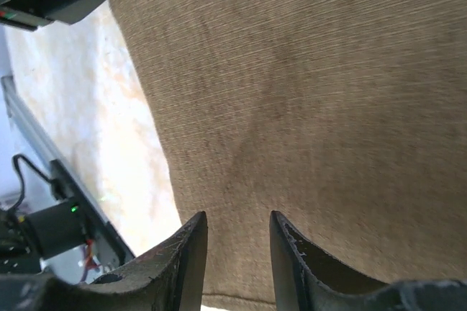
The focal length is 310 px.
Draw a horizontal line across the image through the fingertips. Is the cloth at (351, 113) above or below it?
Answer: above
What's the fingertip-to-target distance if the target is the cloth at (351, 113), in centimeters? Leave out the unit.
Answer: 7
